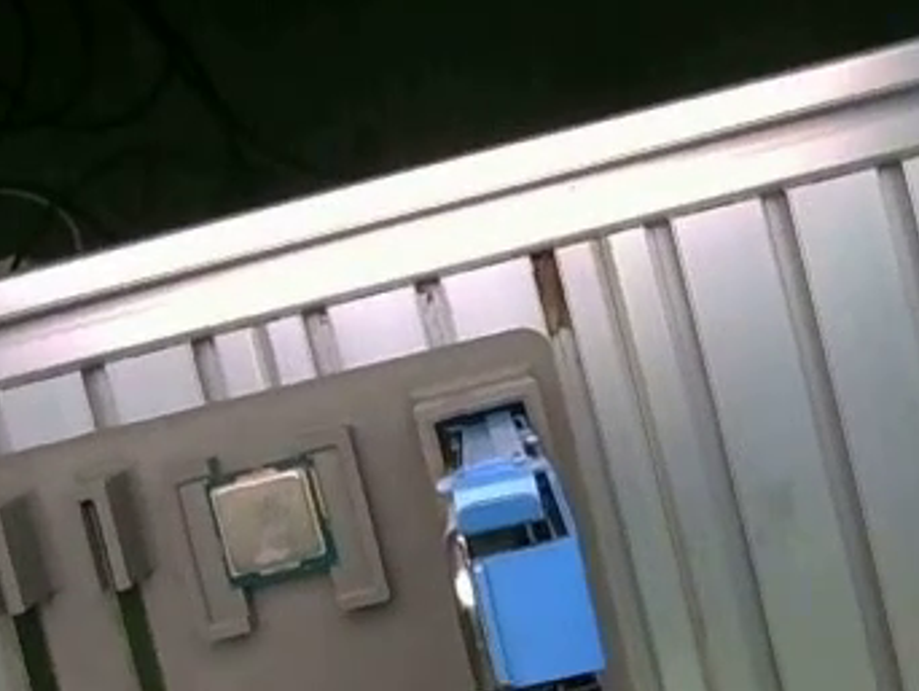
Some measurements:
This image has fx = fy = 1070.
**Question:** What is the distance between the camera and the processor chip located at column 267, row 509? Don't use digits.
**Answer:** Fourteen inches.

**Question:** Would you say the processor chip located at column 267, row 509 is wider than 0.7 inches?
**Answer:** Yes.

